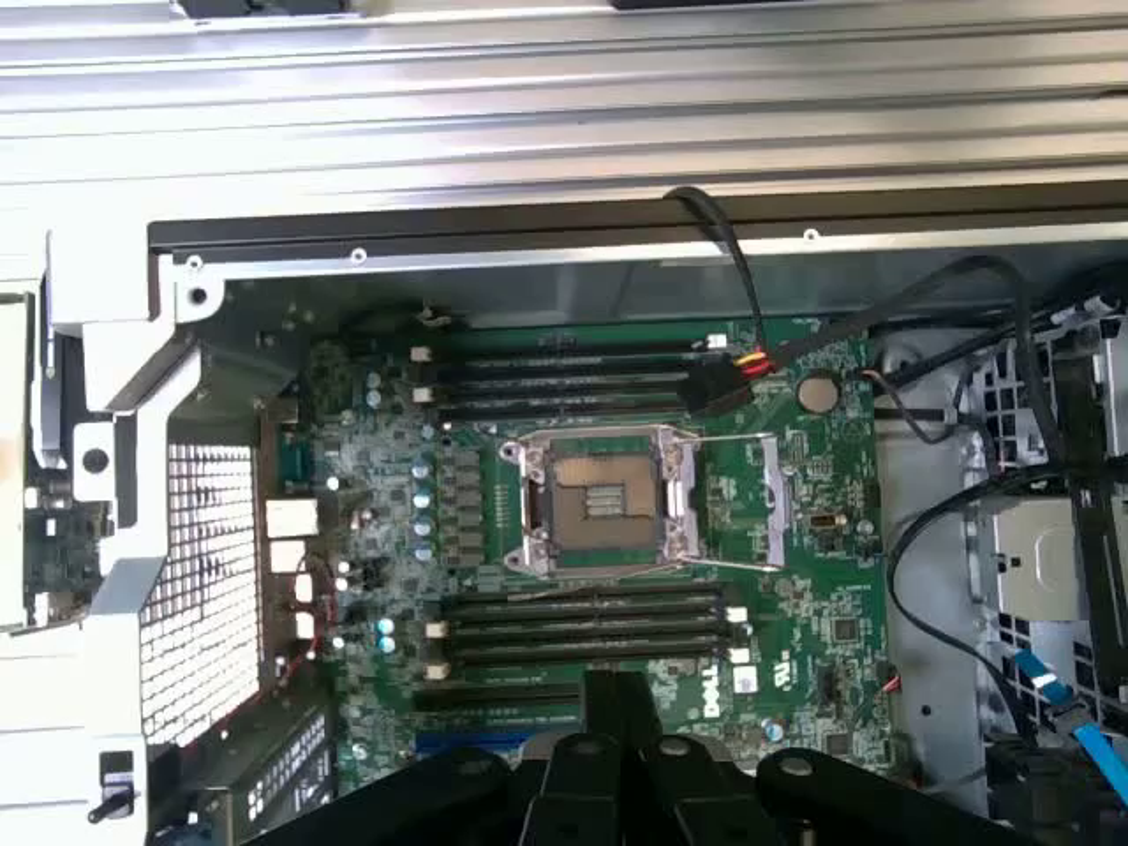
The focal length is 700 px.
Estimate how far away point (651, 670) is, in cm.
35.8
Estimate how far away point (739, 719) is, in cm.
35.7
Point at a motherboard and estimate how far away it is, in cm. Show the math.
Pixel: (541, 524)
Edge pixels: (325, 560), (878, 539)
Apparent size = sqrt((878 - 325)**2 + (560 - 539)**2) = 553 px
True size ~ 28.8 cm
Distance from the camera = focal length * true size / apparent size = 700 * 28.8 / 553 = 36.5 cm
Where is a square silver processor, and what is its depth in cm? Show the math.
Pixel: (608, 512)
Edge pixels: (521, 506), (688, 498)
Apparent size = sqrt((688 - 521)**2 + (506 - 498)**2) = 167 px
True size ~ 8.6 cm
Distance from the camera = focal length * true size / apparent size = 700 * 8.6 / 167 = 36.0 cm
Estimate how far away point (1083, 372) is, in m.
0.30
